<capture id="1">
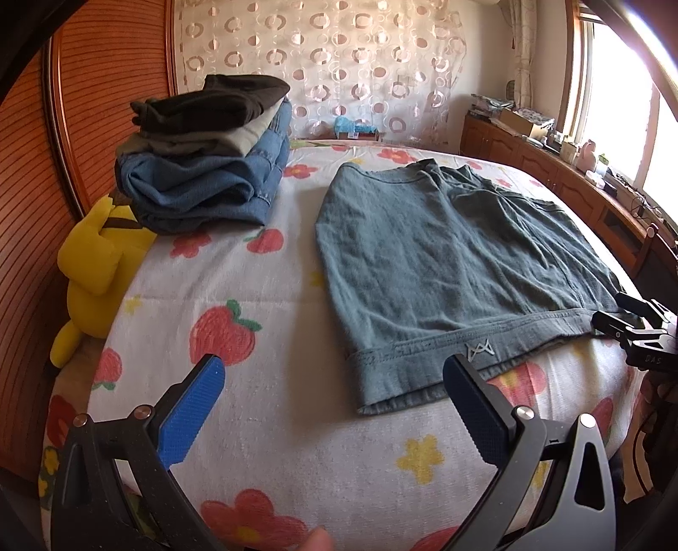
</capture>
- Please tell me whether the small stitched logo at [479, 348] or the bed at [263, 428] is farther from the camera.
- The small stitched logo, by depth.
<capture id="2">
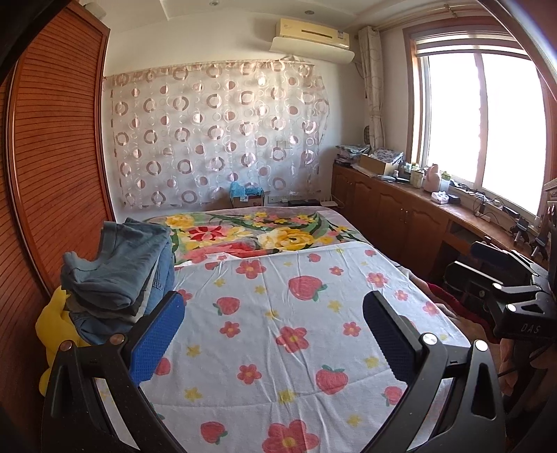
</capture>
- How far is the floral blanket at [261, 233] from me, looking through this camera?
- It's roughly 121.6 cm from the lens.
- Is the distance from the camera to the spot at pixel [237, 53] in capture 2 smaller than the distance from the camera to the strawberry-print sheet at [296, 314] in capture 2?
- no
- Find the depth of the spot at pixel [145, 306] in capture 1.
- 16.1 cm.
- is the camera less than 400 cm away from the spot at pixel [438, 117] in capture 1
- yes
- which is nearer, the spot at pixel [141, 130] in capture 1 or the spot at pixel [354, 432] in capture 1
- It's the spot at pixel [354, 432] in capture 1.
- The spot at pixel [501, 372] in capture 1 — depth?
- Maybe 13.4 cm.
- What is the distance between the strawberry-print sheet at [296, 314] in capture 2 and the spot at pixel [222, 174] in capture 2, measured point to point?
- 184.9 cm or so.
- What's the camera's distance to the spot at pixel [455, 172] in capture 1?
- It's about 32.6 cm away.
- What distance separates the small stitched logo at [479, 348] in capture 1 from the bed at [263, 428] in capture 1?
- My estimate is 13.2 cm.
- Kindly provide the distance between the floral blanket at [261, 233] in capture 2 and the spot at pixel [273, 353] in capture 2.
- approx 94.8 cm
